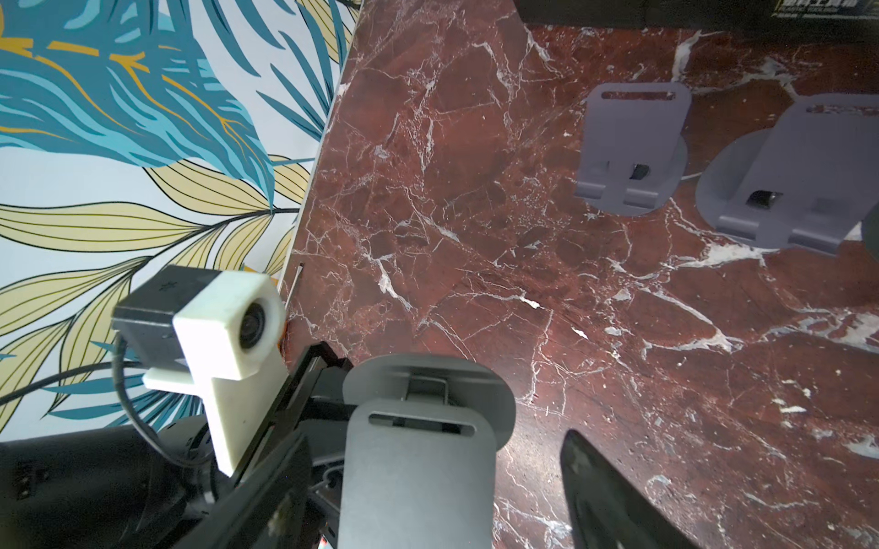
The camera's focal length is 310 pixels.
wrist-cam end effector alignment to the dark grey phone stand near 789,187 = 21.7 cm right; 4.6 cm up
